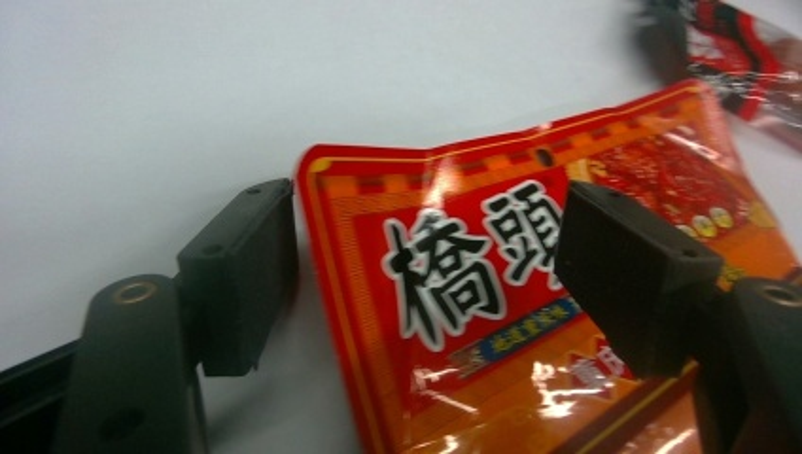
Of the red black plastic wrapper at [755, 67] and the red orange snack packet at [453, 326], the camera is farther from the red black plastic wrapper.
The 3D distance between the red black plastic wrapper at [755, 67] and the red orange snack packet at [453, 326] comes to 20 cm.
